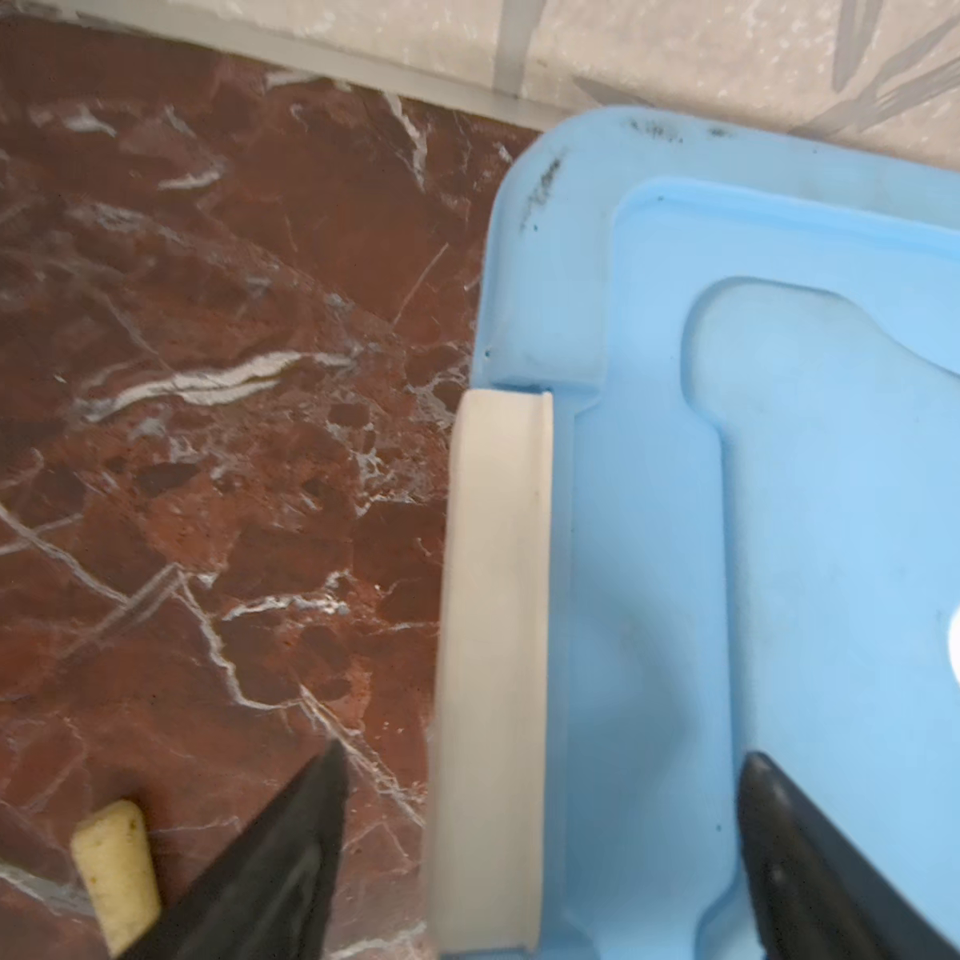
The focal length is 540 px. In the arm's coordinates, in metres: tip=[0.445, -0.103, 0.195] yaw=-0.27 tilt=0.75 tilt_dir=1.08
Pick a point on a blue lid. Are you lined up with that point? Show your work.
Blue lid: at (907, 388)
Spot straight below the gripper: (535, 789)
Error right in the picture ≈ 0.094 m
Error up in the picture ≈ 0.078 m
Picture right, in the arm's axes = (cos(yaw), sin(yaw)) = (cos(-0.27), sin(-0.27)) = (0.964, -0.267)
Picture up, in the arm's axes = (-sin(yaw), cos(yaw)) = (0.267, 0.964)
Move = error right × picture right + error up × picture up = 0.094 × (0.964, -0.267) + 0.078 × (0.267, 0.964) = (0.111, 0.050) m
New position = tip + move = (0.445, -0.103) + (0.111, 0.050) = (0.556, -0.053) m
Length of the move = √(0.111² + 0.050²) = 0.122 m
Lined up (within 0.02 m)? 0.122 ≥ 0.02, so no
